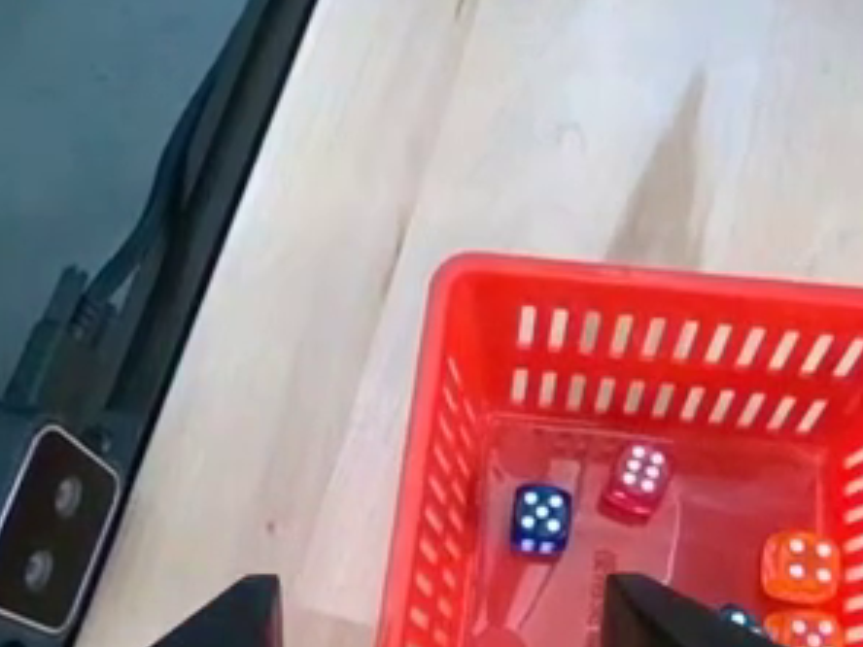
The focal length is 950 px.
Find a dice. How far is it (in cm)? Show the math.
Position in the image: (797, 552)
Opposite edges: (800, 531), (800, 604)
Size in the image = 604 - 531 = 73 px
Real size ≈ 1.7 cm
Depth = focal length × real size / size in the image = 950 × 1.7 / 73 = 22.1 cm
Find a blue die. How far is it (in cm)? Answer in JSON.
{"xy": [543, 502], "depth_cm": 22.7}
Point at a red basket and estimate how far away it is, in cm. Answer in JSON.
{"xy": [809, 391], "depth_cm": 22.1}
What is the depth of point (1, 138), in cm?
130.6
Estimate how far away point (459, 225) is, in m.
0.274
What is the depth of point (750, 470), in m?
0.238
